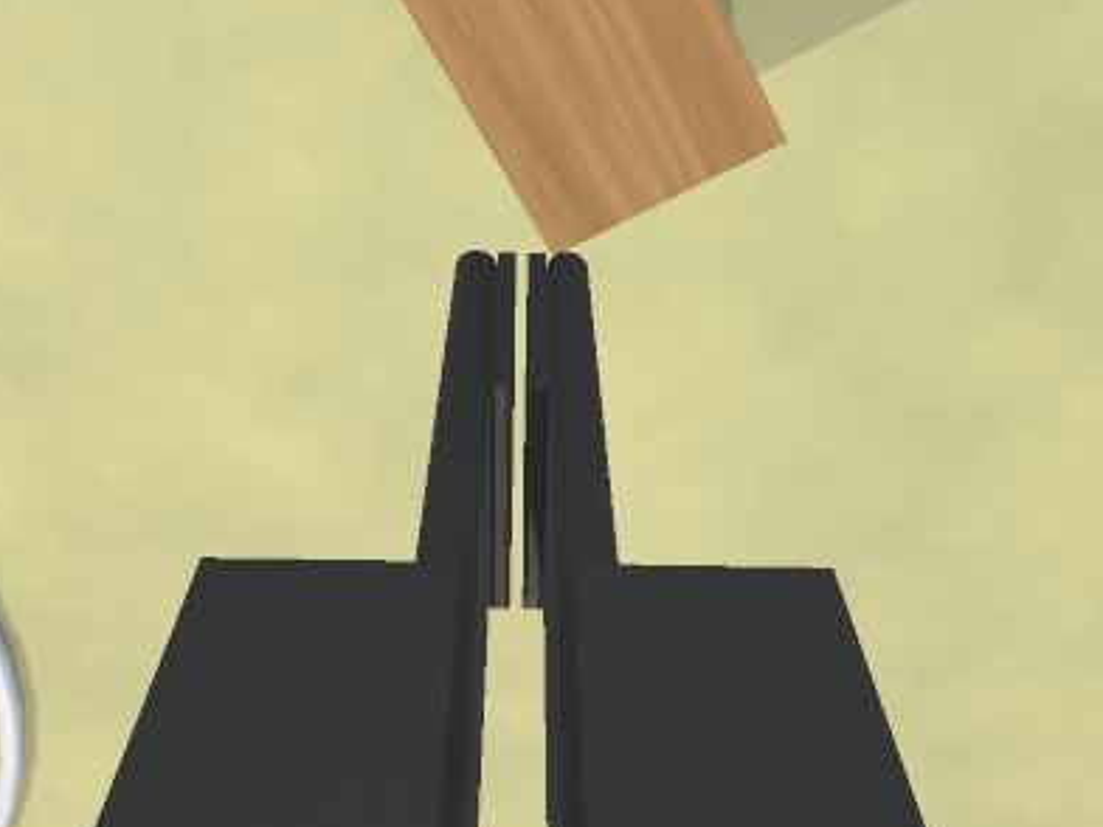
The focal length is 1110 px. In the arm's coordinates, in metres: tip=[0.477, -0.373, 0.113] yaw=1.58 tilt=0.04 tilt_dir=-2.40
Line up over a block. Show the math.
Block: pixel (581, 23)
Where the gripper would land: (534, 146)
Offset right in the picture: about 0.006 m
Offset up in the picture: about 0.018 m
Picture right, in the arm's axes = (cos(yaw), sin(yaw)) = (cos(1.58), sin(1.58)) = (-0.009, 1.000)
Picture up, in the arm's axes = (-sin(yaw), cos(yaw)) = (-1.000, -0.009)
Move = offset right * picture right + offset up * picture up = 0.006 * (-0.009, 1.000) + 0.018 * (-1.000, -0.009) = (-0.018, 0.006) m
Goal = tip + move = (0.477, -0.373) + (-0.018, 0.006) = (0.459, -0.367) m
Distance to move = sqrt((-0.018)^2 + 0.006^2) = 0.019 m
Lined up already (within 0.02 m)? 0.019 < 0.02, so yes
